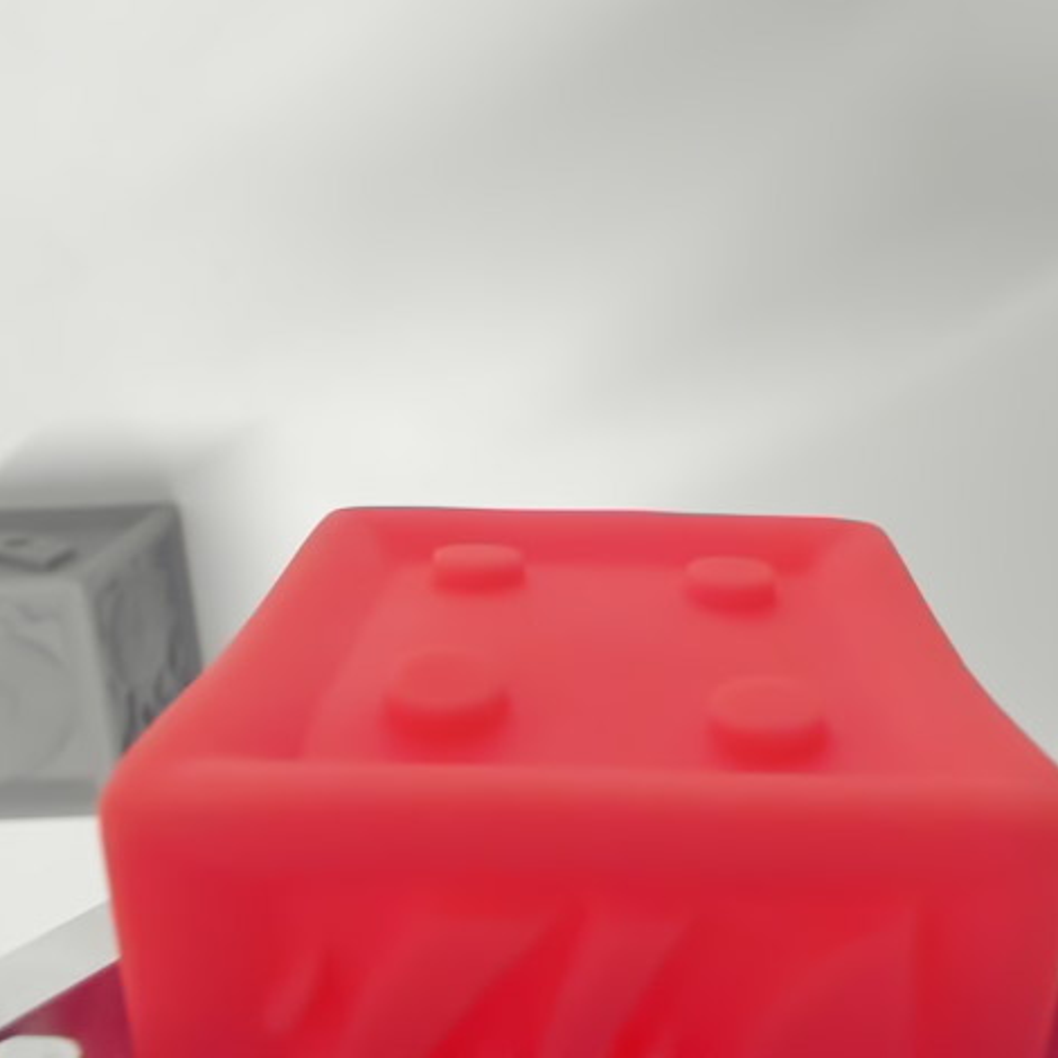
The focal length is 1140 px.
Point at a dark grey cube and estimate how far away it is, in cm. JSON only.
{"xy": [34, 631], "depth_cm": 23.4}
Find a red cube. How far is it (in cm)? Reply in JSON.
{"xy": [525, 786], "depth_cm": 6.6}
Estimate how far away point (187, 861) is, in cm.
6.5
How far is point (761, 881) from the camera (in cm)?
6.7
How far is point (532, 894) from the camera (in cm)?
6.6
